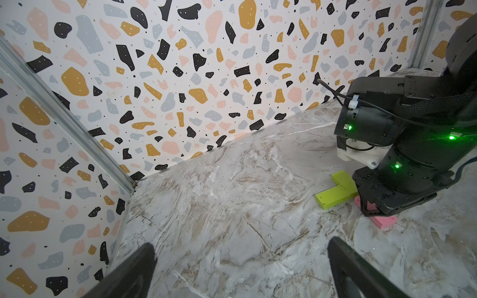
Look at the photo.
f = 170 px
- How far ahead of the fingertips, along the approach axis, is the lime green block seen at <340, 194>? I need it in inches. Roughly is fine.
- About 8 inches, forward only.
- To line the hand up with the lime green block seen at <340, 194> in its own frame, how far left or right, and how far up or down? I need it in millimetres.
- It's 210 millimetres right and 128 millimetres down in the gripper's frame.
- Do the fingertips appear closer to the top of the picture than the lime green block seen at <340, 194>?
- No.
